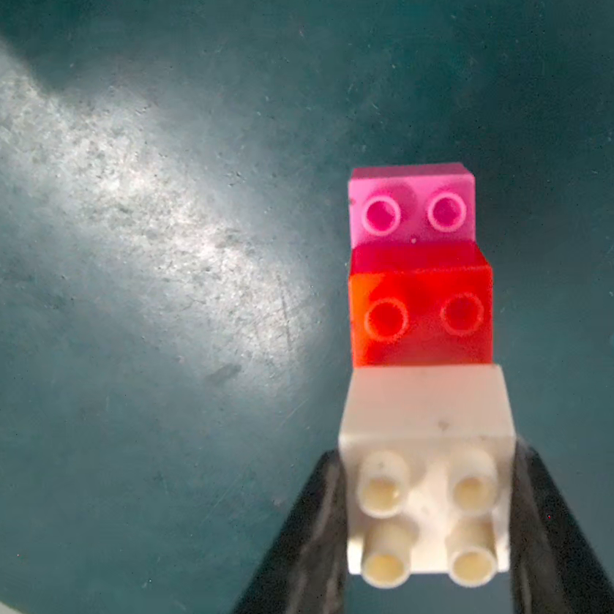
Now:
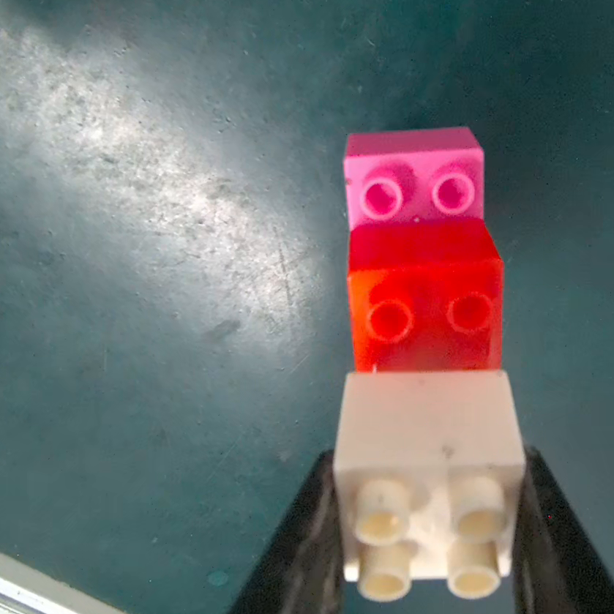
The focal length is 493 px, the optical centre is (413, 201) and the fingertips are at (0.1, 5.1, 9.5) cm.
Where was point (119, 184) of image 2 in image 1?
[132, 233]
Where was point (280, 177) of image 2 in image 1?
[286, 228]
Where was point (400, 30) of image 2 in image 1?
[403, 95]
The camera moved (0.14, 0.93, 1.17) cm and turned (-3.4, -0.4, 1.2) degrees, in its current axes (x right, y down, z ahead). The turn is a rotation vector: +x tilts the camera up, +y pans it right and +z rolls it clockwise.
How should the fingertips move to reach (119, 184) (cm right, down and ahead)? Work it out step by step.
Match in image 1: (132, 233)
Lens distortion: small, but non-square pixels can throw off triangulation
Depth: about 20.7 cm
Right of the camera = (x - centre x) * depth / focal length = (119 - 413) * 20.7 / 493 = -12.3 cm
Down from the camera = (y - centre y) * depth / focal length = (184 - 201) * 20.7 / 493 = -0.7 cm
From the fingertips = (right, down, depth) - fingertips = (-12.3, -0.7, 20.7) - (0.1, 5.1, 9.5) = (-12.4, -5.8, 11.2) cm
Between the fingers? no
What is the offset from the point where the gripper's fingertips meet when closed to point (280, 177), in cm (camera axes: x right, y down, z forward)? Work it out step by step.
Match in image 1: (286, 228)
Lens distortion: small, but non-square pixels can throw off triangulation
Depth: about 21.3 cm
Right of the camera = (x - centre x) * depth / focal length = (280 - 413) * 21.3 / 493 = -5.7 cm
Down from the camera = (y - centre y) * depth / focal length = (177 - 201) * 21.3 / 493 = -1.0 cm
From the fingertips = (right, down, depth) - fingertips = (-5.7, -1.0, 21.3) - (0.1, 5.1, 9.5) = (-5.8, -6.1, 11.8) cm
Between the fingers? no
